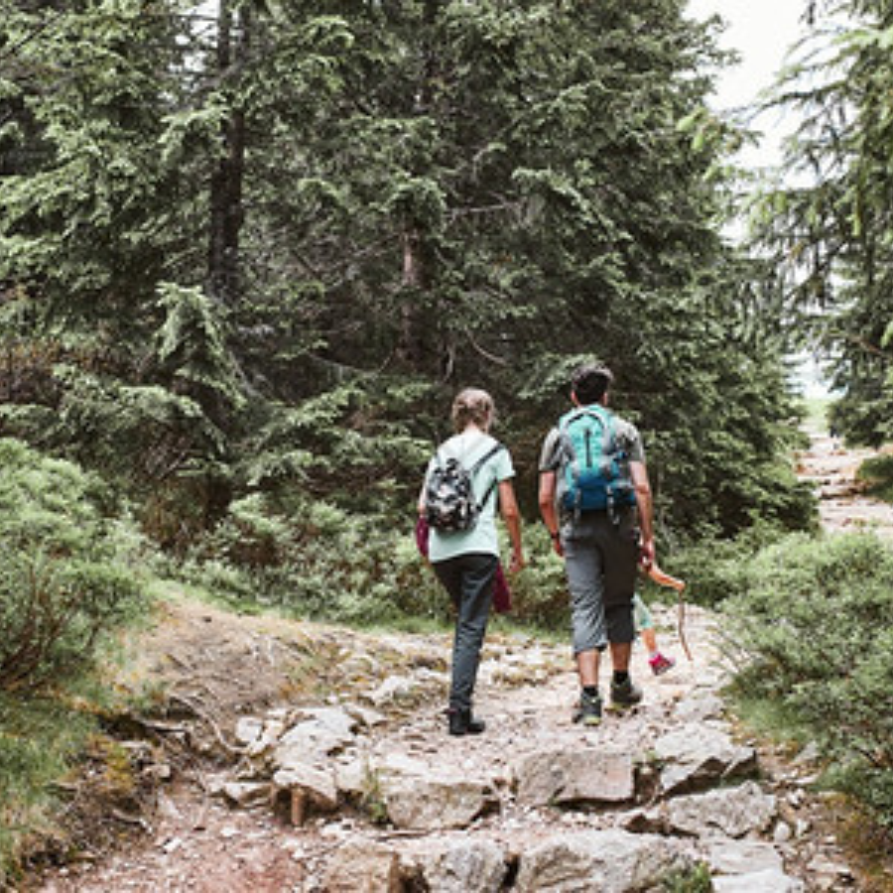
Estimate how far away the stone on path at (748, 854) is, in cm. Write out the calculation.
Opposite edges: (706, 856), (783, 857)
True size ~ 37.6 cm
Apparent size = sqrt((783 - 706)**2 + (857 - 856)**2) = 77 px
Focal length ~ 820 px
Depth = focal length * true size / apparent size = 820 * 37.6 / 77 = 400.4 cm
